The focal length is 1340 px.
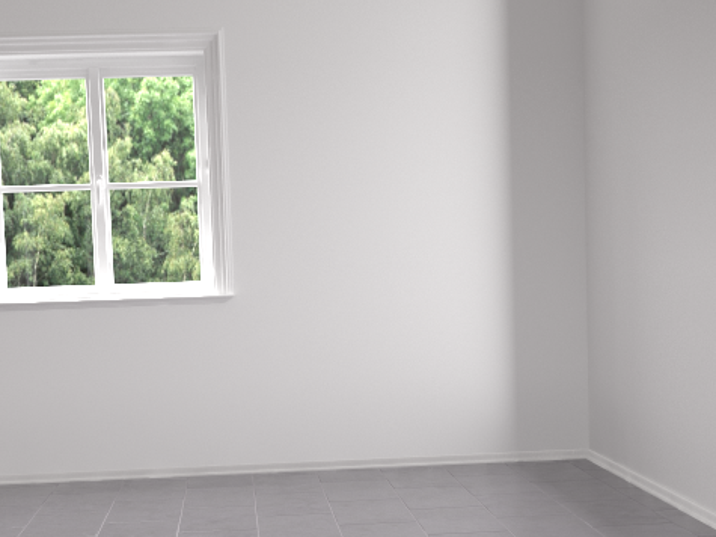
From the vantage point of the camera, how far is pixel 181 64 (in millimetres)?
6486

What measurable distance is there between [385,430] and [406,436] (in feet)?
0.35

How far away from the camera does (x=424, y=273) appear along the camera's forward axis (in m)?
6.42

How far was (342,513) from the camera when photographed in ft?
17.2

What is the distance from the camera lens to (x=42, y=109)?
6.46 metres

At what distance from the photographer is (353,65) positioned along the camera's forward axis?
6.39 m

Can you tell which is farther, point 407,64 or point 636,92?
point 407,64

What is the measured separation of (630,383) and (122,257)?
8.16ft

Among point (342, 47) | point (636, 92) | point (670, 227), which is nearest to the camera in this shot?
point (670, 227)

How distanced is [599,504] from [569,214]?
1695 millimetres

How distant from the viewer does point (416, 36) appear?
6416 mm

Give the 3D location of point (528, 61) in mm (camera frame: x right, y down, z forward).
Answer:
(806, -975, 6467)

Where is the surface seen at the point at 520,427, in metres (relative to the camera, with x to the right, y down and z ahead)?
(0.79, 0.77, 6.47)

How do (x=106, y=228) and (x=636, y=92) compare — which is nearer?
(x=636, y=92)

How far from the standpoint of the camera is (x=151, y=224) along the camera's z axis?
651 cm

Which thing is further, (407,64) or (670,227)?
(407,64)

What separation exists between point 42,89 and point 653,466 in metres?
3.34

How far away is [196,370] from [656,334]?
217 centimetres

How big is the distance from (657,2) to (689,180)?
0.79 m

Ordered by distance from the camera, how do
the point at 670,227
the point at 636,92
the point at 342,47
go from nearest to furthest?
the point at 670,227, the point at 636,92, the point at 342,47

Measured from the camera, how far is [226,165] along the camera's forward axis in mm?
6327

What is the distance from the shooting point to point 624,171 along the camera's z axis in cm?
584

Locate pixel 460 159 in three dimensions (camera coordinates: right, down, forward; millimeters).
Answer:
(486, -515, 6438)
